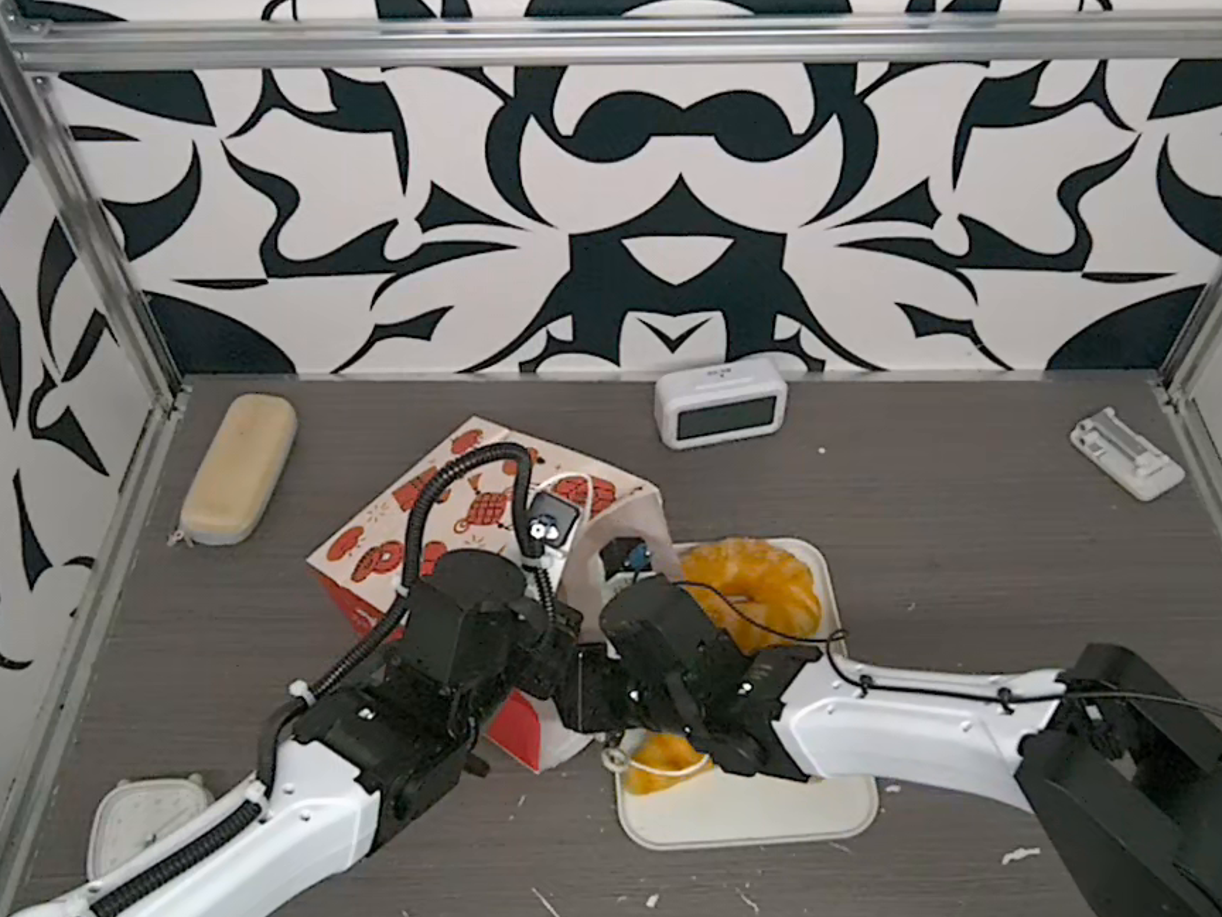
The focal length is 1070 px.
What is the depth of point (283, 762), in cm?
56.8
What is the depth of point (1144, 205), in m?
1.11
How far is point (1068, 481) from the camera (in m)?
1.16
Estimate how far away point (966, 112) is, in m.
1.03
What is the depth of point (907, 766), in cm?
60.4
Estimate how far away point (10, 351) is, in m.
0.98
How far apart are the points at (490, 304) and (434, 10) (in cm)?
32.8
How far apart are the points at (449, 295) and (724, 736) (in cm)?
67.6
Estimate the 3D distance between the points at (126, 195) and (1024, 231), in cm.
93.2
